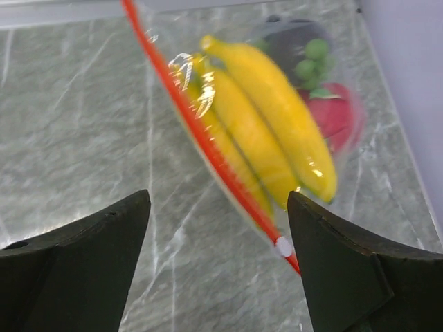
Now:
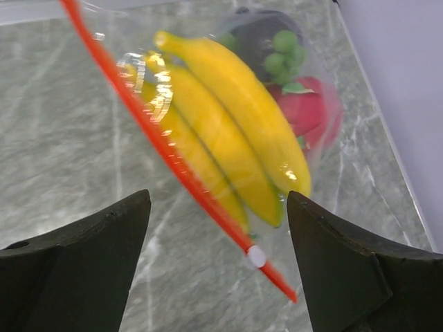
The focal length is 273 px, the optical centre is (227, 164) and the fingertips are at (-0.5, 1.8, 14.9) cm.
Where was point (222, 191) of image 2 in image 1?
[253, 185]
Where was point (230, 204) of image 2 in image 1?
[260, 197]
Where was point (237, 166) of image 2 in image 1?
[268, 163]
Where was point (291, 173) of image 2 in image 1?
[319, 171]
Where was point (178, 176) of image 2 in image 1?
[215, 168]
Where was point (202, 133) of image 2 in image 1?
[237, 130]
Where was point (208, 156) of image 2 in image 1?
[241, 152]
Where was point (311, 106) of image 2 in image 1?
[337, 111]
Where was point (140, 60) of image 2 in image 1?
[189, 61]
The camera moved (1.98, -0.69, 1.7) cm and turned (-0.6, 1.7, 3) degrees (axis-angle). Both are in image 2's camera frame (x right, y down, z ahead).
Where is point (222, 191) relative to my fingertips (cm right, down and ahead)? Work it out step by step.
Match in image 1: (253, 185)
Lens distortion: small
With the camera's turn undone = (253, 185) rotated by (0.6, -1.7, -3) degrees = (246, 181)
Disparity in x = 246 − 222 = 24 px
Pixels from centre = 246 − 227 = 19 px
Depth = (focal length × move right − pixels from centre × move ahead) ÷ disparity = (273 × 1.98 − 19 × 1.7) ÷ 24 = (540.54 − 32.3) ÷ 24 = 508.24 ÷ 24 = 21.2 cm
Right of the camera = (x − centre x) × depth ÷ focal length = (222 − 227) × 21.2 ÷ 273 = -0.4 cm
Down from the camera = (y − centre y) × depth ÷ focal length = (191 − 164) × 21.2 ÷ 273 = 2.1 cm
Offset = (right, down, depth) − fingertips = (-0.4, 2.1, 21.2) − (-0.5, 1.8, 14.9) = (0.1, 0.3, 6.3) cm
Between the fingers? no
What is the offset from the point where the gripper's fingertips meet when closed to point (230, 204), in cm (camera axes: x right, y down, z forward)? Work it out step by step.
Match in image 1: (260, 197)
Lens distortion: small
With the camera's turn undone = (260, 197) rotated by (0.6, -1.7, -3) degrees = (253, 192)
Disparity in x = 253 − 230 = 23 px
Pixels from centre = 253 − 227 = 26 px
Depth = (focal length × move right − pixels from centre × move ahead) ÷ disparity = (273 × 1.98 − 26 × 1.7) ÷ 23 = (540.54 − 44.2) ÷ 23 = 496.34 ÷ 23 = 21.6 cm
Right of the camera = (x − centre x) × depth ÷ focal length = (230 − 227) × 21.6 ÷ 273 = 0.2 cm
Down from the camera = (y − centre y) × depth ÷ focal length = (204 − 164) × 21.6 ÷ 273 = 3.2 cm
Offset = (right, down, depth) − fingertips = (0.2, 3.2, 21.6) − (-0.5, 1.8, 14.9) = (0.7, 1.4, 6.7) cm
Between the fingers? no
